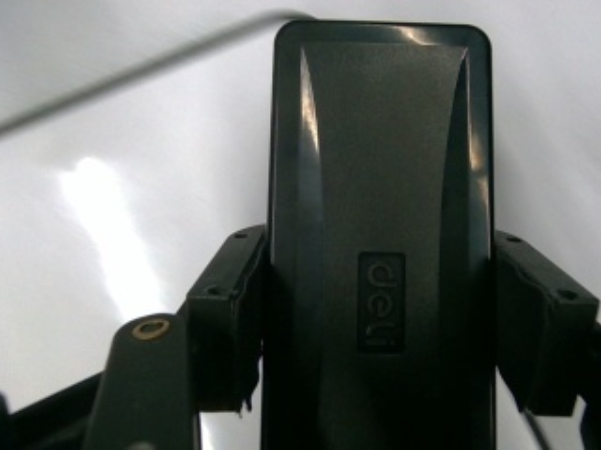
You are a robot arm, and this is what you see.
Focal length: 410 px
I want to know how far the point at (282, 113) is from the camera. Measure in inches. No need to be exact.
I'd estimate 3 inches.
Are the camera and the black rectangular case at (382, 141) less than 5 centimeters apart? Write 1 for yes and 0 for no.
0
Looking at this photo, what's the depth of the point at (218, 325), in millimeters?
The depth is 63 millimeters.
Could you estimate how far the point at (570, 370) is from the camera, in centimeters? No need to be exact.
Roughly 6 centimeters from the viewpoint.
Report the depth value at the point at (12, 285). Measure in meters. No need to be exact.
About 0.13 meters from the camera.
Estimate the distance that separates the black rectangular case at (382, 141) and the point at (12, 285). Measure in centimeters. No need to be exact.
12 centimeters
